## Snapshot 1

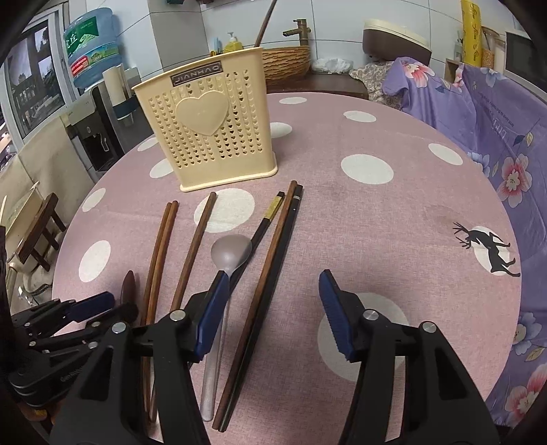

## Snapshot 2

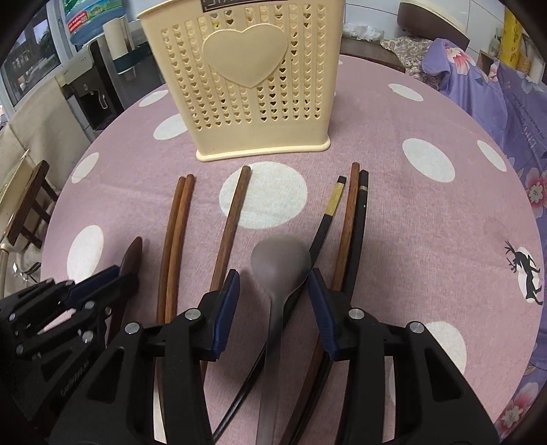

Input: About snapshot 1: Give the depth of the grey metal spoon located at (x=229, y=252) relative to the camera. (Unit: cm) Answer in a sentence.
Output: The distance from the camera to the grey metal spoon located at (x=229, y=252) comes out to 17.6 centimetres.
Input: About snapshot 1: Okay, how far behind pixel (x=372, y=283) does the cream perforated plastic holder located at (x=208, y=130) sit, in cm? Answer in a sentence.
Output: The distance from the camera to the cream perforated plastic holder located at (x=208, y=130) exceeds that to pixel (x=372, y=283) by 5.5 centimetres.
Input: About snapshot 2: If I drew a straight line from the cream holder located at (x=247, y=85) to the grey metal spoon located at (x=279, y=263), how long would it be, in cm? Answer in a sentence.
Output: The real-world distance between the cream holder located at (x=247, y=85) and the grey metal spoon located at (x=279, y=263) is approximately 12.5 centimetres.
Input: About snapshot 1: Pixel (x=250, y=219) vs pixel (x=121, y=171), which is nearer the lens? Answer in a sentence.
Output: Of pixel (x=250, y=219) and pixel (x=121, y=171), the lower depth value goes to pixel (x=250, y=219).
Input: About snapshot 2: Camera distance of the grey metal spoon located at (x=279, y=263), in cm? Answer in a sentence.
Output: Measured from the camera, the grey metal spoon located at (x=279, y=263) is 11.9 centimetres away.
